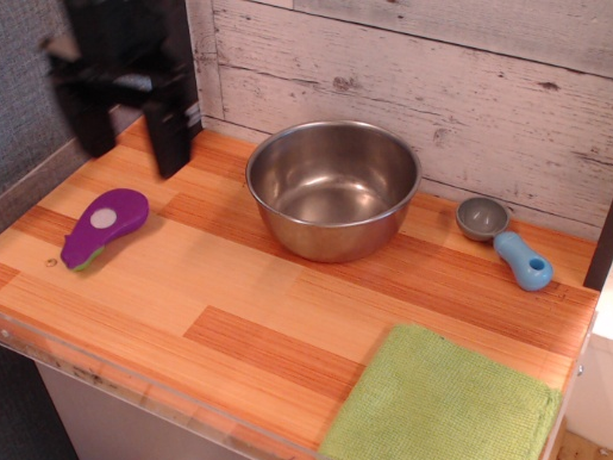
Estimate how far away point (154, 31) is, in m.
0.392
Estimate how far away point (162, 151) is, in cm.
39.7
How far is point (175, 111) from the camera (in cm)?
38.5
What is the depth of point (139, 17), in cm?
37.9
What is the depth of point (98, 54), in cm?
37.8
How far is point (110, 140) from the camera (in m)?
0.446
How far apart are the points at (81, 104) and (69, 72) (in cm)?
1.9
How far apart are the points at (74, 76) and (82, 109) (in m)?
0.018
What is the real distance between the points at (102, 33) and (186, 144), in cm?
7.6
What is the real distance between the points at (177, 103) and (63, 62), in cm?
8.2
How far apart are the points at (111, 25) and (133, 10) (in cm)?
1.8
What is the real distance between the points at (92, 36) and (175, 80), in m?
0.049
